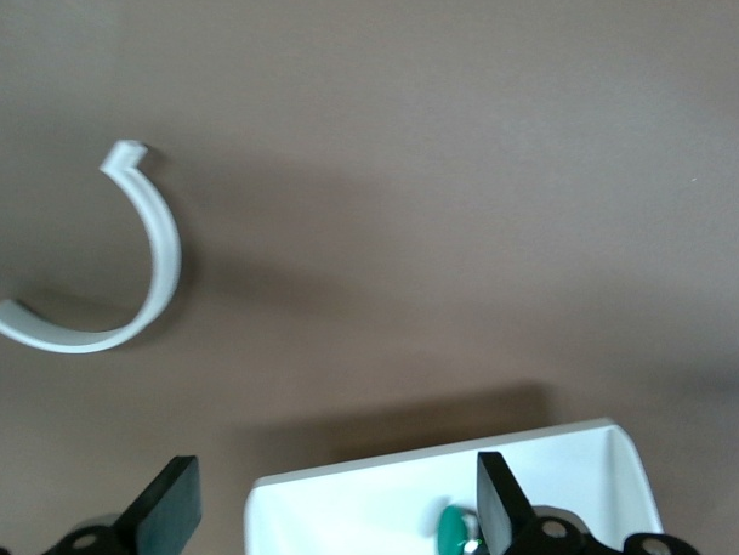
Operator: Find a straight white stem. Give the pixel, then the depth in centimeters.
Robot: I can't tell, because I don't see any straight white stem.
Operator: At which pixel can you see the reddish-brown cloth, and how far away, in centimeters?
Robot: This photo doesn't show any reddish-brown cloth.
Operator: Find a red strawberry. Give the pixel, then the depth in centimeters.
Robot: I can't spot any red strawberry.
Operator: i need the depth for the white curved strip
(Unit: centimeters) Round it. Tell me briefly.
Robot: In camera coordinates, the white curved strip has a depth of 35 centimeters.
